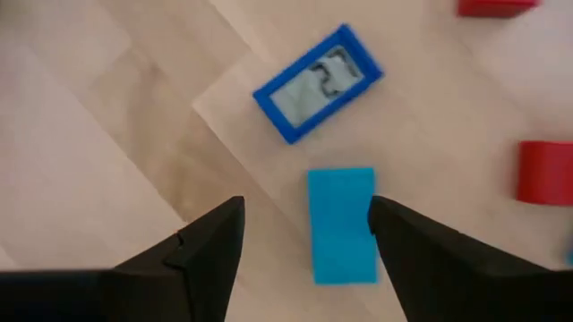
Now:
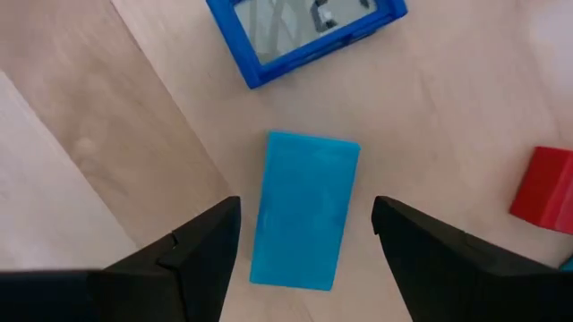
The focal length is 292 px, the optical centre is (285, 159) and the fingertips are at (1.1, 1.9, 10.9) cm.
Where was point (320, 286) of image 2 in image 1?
[367, 280]
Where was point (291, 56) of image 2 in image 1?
[313, 119]
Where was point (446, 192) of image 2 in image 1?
[456, 191]
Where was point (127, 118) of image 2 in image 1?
[210, 180]
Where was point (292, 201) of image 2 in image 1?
[334, 218]
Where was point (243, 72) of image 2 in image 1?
[284, 135]
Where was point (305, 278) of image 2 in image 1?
[355, 276]
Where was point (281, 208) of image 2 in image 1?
[326, 224]
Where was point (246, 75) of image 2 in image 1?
[286, 137]
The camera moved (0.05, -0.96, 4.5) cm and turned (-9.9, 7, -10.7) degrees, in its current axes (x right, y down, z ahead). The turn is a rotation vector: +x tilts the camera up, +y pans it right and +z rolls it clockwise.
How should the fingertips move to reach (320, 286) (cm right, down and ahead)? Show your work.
In image 1: (367, 280)
Lens distortion: small
Corrected for the turn = (367, 280) rotated by (9.9, -7, 10.7) degrees = (309, 231)
Disparity in y = 231 − 286 = -55 px
Pixels from centre = 231 − 159 = 72 px
Depth = (focal length × move down − pixels from centre × move ahead) ÷ disparity = (292 × (-0.96) − 72 × 4.5) ÷ (-55) = (-280.32 − 324) ÷ (-55) = -604.32 ÷ (-55) = 11.0 cm
Right of the camera = (x − centre x) × depth ÷ focal length = (320 − 285) × 11.0 ÷ 292 = 1.3 cm
Down from the camera = (y − centre y) × depth ÷ focal length = (286 − 159) × 11.0 ÷ 292 = 4.8 cm
Offset = (right, down, depth) − fingertips = (1.3, 4.8, 11.0) − (1.1, 1.9, 10.9) = (0.2, 2.9, 0.1) cm
Between the fingers? no
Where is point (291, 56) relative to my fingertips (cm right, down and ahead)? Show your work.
In image 1: (313, 119)
Lens distortion: small
Corrected for the turn = (313, 119) rotated by (9.9, -7, 10.7) degrees = (290, 69)
Disparity in y = 69 − 56 = 13 px
Pixels from centre = 69 − 159 = -90 px
Depth = (focal length × move down − pixels from centre × move ahead) ÷ disparity = (292 × (-0.96) − (-90) × 4.5) ÷ 13 = (-280.32 − (-405)) ÷ 13 = 124.68 ÷ 13 = 9.6 cm
Right of the camera = (x − centre x) × depth ÷ focal length = (291 − 285) × 9.6 ÷ 292 = 0.2 cm
Down from the camera = (y − centre y) × depth ÷ focal length = (56 − 159) × 9.6 ÷ 292 = -3.4 cm
Offset = (right, down, depth) − fingertips = (0.2, -3.4, 9.6) − (1.1, 1.9, 10.9) = (-0.9, -5.3, -1.3) cm
Between the fingers? no
